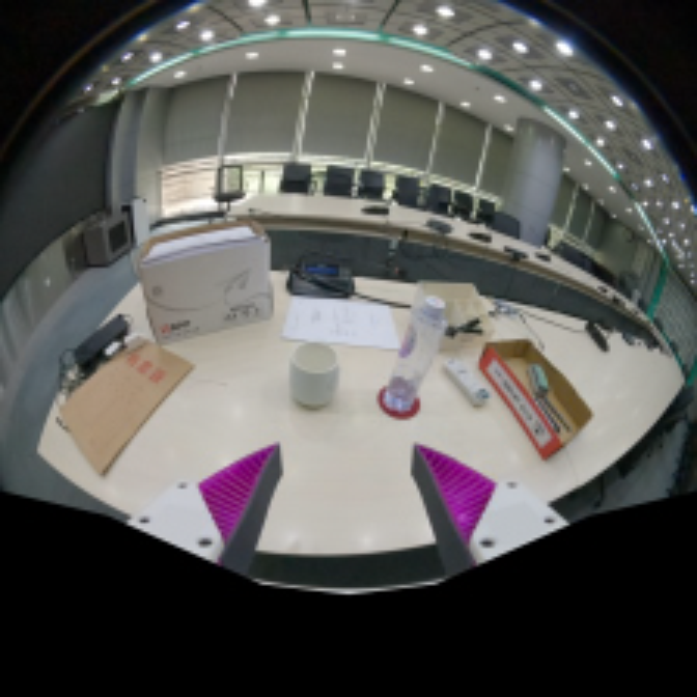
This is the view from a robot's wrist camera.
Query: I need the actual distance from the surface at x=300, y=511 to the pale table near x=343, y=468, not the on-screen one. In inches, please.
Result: ~4.2 in.
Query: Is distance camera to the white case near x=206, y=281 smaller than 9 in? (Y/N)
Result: N.
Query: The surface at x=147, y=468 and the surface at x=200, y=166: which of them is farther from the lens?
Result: The surface at x=200, y=166.
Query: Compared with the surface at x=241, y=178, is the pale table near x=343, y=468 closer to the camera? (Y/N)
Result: Y.
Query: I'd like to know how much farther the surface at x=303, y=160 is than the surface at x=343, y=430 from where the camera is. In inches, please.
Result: ~142.1 in.
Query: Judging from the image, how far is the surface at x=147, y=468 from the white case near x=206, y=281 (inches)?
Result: ~16.2 in.
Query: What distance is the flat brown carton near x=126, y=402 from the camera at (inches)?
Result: ~16.1 in.
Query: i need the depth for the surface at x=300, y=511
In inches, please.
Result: ~13.8 in.
